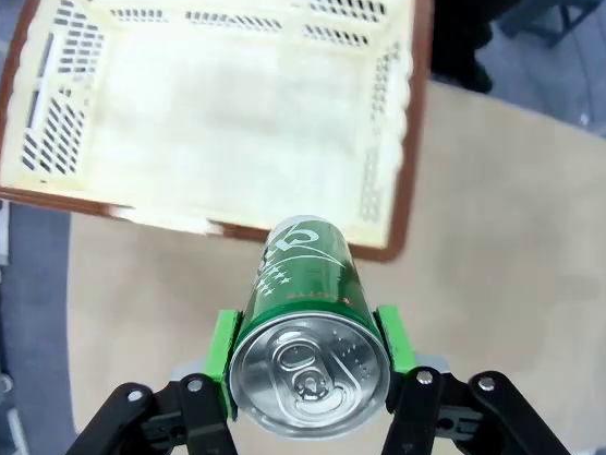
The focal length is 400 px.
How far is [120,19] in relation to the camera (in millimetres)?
433

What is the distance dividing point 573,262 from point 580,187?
0.124 meters

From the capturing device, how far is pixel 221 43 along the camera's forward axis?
48.2 centimetres

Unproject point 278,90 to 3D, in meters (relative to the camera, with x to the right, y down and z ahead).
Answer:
(-0.032, -0.178, 0.492)

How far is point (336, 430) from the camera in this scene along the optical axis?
0.384 feet

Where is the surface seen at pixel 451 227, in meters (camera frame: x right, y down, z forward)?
(0.205, 0.000, 0.519)

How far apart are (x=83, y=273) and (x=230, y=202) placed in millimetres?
233

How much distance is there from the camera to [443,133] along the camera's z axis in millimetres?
510

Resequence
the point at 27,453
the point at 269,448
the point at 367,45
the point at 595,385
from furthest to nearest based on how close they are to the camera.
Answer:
the point at 27,453 → the point at 595,385 → the point at 269,448 → the point at 367,45

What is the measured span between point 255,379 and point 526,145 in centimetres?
56.2

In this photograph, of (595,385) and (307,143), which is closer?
(307,143)

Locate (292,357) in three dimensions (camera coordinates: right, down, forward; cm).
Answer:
(-0.3, 3.8, 11.3)

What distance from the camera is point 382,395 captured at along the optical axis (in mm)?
115

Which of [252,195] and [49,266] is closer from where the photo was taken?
[252,195]

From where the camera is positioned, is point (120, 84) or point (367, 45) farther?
point (120, 84)

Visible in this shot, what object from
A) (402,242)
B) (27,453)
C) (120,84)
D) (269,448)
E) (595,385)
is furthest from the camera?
(27,453)

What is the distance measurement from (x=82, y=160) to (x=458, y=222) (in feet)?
1.700

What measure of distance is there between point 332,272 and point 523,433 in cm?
8.4

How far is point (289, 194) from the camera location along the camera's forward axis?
1.645ft

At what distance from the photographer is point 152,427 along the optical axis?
9.1 centimetres

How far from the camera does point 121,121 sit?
0.480 m

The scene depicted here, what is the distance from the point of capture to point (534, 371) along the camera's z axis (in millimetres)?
544

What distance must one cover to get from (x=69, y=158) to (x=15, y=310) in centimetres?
135.8
